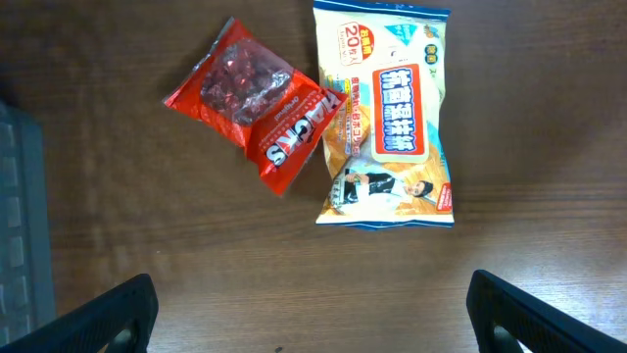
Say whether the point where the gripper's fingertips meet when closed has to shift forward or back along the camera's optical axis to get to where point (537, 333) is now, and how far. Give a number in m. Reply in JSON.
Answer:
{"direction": "back", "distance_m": 0.028}

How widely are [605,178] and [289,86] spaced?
1.109 feet

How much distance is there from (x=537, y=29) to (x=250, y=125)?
0.31 metres

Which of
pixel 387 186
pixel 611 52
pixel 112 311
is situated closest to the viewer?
pixel 112 311

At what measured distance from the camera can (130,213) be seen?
1.111 ft

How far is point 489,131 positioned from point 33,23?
498 millimetres

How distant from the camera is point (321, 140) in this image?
1.092ft

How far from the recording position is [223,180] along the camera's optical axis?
1.102 ft

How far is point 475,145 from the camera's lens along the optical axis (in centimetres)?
32.9

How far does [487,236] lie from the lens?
0.33 meters

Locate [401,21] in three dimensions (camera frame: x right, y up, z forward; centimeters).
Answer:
(8.3, 14.9, 30.2)

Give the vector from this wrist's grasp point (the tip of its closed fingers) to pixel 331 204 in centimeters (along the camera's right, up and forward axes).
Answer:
(1.7, 1.0, 18.8)

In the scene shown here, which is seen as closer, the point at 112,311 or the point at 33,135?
the point at 112,311

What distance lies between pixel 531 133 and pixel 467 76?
8.9 centimetres

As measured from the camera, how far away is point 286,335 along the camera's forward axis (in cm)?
33.5

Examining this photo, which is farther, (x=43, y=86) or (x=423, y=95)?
(x=43, y=86)

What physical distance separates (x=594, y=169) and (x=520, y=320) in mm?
354

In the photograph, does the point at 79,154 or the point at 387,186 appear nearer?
the point at 387,186

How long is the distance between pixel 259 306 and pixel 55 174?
0.860 feet

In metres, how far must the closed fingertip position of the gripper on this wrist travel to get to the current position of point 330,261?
0.24

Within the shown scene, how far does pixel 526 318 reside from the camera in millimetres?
70

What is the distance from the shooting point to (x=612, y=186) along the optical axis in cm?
32.6

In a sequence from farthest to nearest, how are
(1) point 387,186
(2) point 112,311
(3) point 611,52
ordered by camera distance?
1. (3) point 611,52
2. (1) point 387,186
3. (2) point 112,311

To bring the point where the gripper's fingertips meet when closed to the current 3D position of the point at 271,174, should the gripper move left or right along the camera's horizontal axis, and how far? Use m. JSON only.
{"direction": "left", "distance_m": 0.038}

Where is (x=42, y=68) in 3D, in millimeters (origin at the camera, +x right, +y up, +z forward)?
(-292, 118, 340)

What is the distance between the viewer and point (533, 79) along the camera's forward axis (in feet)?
1.07

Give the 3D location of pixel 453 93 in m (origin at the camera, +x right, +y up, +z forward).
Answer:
(0.145, 0.087, 0.329)
